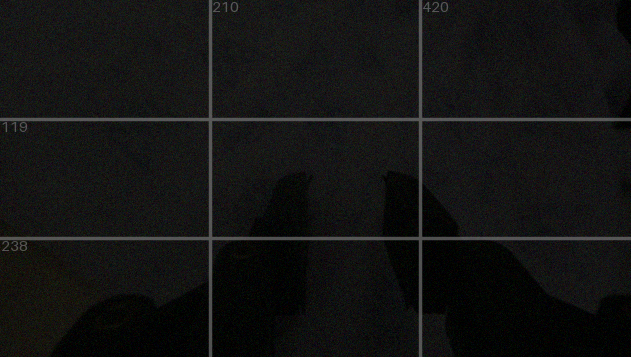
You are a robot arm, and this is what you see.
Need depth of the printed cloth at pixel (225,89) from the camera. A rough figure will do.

6 inches, roughly.

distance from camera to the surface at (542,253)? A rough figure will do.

The camera is 6 inches from the surface at (542,253).

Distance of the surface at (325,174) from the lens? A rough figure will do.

I'd estimate 6 inches.

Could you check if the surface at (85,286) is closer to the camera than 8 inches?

yes

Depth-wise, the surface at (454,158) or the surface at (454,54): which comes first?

Should be the surface at (454,158).

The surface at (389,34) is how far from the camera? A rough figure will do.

The surface at (389,34) sits about 8 inches away.

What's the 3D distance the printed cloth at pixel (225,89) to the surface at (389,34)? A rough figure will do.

approx 4 inches

